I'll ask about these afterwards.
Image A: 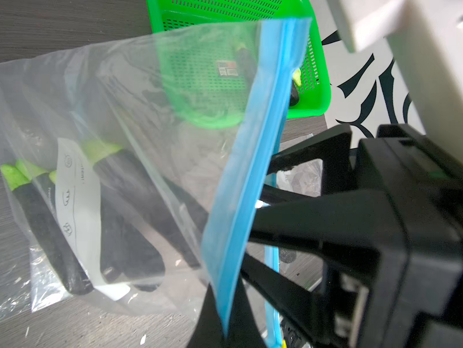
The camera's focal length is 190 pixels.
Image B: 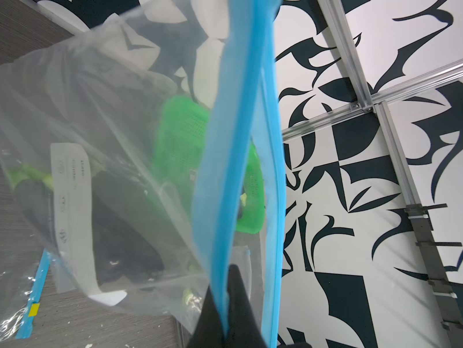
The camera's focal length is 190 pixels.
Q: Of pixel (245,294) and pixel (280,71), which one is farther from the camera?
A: pixel (280,71)
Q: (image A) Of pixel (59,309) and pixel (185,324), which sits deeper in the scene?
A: pixel (185,324)
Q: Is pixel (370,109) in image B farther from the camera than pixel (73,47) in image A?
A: yes
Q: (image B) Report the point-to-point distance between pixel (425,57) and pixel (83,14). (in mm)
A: approx. 794 mm
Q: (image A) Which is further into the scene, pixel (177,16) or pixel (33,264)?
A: pixel (177,16)
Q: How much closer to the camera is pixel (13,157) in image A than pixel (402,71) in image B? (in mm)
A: 315 mm
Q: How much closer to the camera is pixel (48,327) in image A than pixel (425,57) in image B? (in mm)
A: 270 mm
